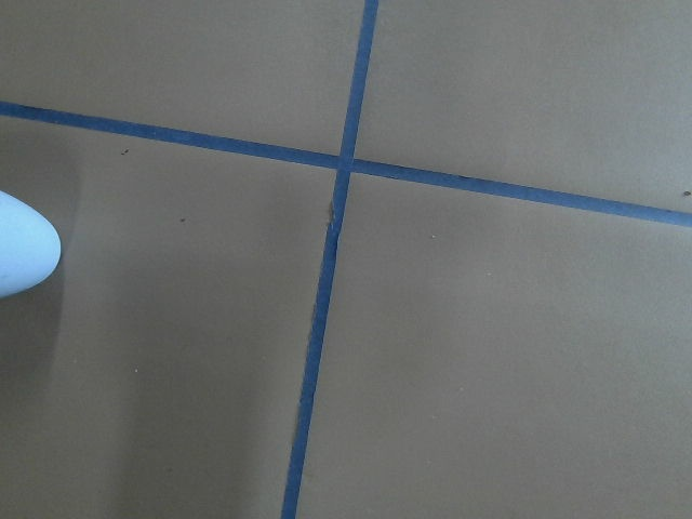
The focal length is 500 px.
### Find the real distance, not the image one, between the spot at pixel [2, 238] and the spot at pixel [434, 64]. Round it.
12 inches

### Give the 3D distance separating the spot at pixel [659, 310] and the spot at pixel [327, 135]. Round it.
11 inches

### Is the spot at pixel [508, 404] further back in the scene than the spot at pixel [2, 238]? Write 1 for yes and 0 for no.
1

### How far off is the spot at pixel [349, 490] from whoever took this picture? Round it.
14 inches

